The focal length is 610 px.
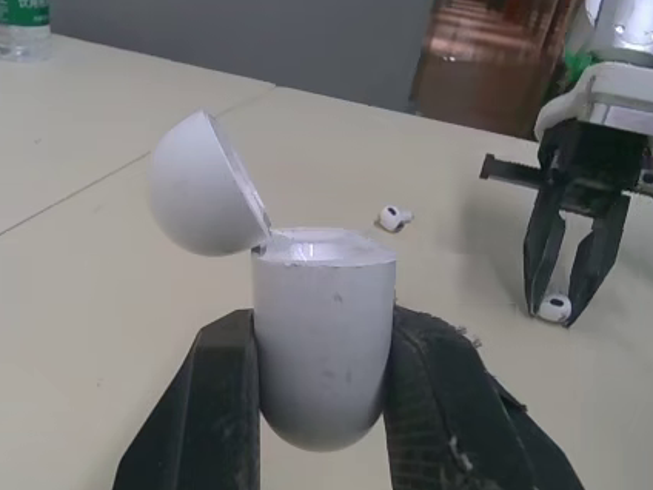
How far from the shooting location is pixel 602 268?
32.6 cm

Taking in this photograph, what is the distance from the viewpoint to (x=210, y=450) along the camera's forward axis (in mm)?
62

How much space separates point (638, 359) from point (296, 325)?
0.951 feet

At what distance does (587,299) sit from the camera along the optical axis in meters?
0.32

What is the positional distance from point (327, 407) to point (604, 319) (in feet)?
0.99

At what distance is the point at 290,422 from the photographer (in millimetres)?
83

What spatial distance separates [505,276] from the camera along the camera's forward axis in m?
0.36

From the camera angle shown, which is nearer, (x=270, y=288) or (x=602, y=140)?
(x=270, y=288)

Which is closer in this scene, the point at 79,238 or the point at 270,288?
the point at 270,288

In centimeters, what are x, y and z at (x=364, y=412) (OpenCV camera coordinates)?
(0.5, 2.3, 8.2)

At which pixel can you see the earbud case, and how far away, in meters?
(319, 333), 0.078 meters

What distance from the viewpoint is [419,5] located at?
94.8 cm

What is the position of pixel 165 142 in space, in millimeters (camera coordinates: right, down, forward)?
(-23, -14, 85)

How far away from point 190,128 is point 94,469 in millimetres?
153

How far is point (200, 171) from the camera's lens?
0.08 meters

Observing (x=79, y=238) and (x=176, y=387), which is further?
(x=79, y=238)

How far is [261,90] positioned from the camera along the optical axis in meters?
0.67

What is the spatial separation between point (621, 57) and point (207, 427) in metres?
0.33
